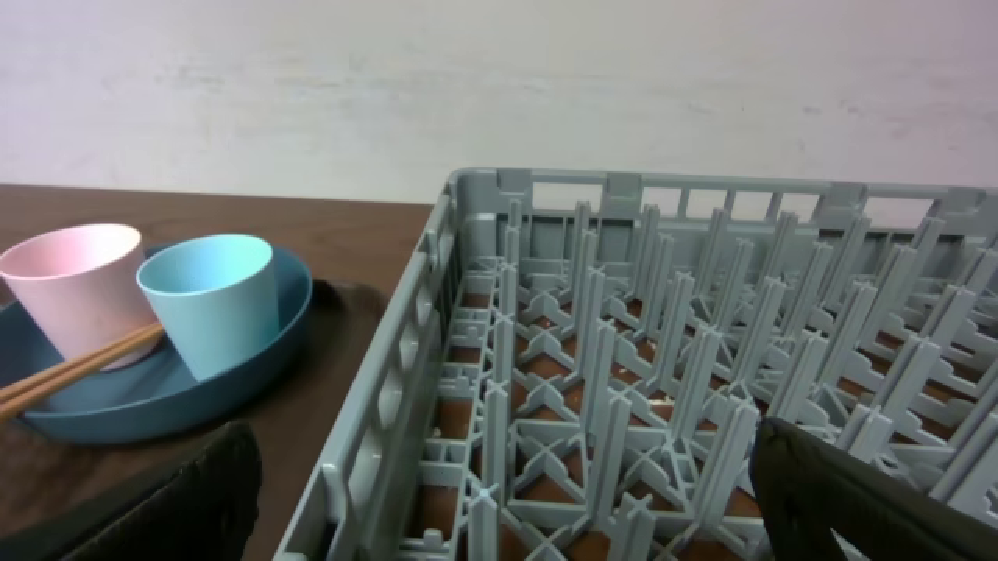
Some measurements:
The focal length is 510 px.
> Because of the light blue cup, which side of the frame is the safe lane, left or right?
Right.
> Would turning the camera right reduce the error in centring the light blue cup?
No.
